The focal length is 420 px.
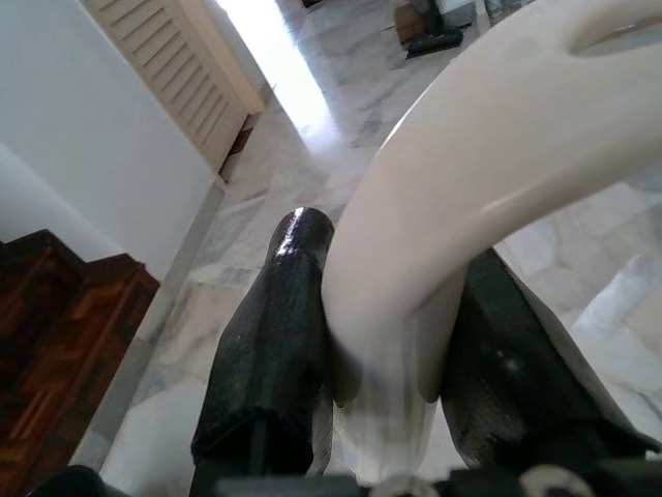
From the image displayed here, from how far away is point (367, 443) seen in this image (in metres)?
0.08

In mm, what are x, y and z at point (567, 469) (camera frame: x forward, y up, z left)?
(67, -36, -38)

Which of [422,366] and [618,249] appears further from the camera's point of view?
[618,249]

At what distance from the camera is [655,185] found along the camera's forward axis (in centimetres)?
89.4

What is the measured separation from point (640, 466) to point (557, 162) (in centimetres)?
5.0

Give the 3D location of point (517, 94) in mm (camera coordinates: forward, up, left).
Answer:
(67, 24, -30)

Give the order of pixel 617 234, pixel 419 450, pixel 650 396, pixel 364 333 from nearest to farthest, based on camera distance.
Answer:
pixel 364 333
pixel 419 450
pixel 650 396
pixel 617 234

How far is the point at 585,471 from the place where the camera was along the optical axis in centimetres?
6.7

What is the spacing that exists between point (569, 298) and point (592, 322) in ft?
0.20

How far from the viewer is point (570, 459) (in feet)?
0.22

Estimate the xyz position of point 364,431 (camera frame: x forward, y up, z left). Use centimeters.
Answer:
(7.6, -3.5, -0.6)

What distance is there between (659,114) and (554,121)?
0.58 inches

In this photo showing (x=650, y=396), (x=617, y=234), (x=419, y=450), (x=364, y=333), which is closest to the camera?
(x=364, y=333)

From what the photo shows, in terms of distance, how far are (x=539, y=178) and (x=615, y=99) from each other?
0.051 ft

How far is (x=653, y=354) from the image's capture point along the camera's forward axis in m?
0.71

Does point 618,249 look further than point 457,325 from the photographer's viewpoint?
Yes

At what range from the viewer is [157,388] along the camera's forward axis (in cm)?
114.3

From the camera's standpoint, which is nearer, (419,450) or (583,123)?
(583,123)

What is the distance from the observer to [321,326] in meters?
0.06

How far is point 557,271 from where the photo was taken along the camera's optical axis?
0.86 meters

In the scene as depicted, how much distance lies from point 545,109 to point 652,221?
1.00 m

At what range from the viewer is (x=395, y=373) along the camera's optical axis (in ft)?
0.21

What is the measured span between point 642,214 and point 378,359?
3.384ft
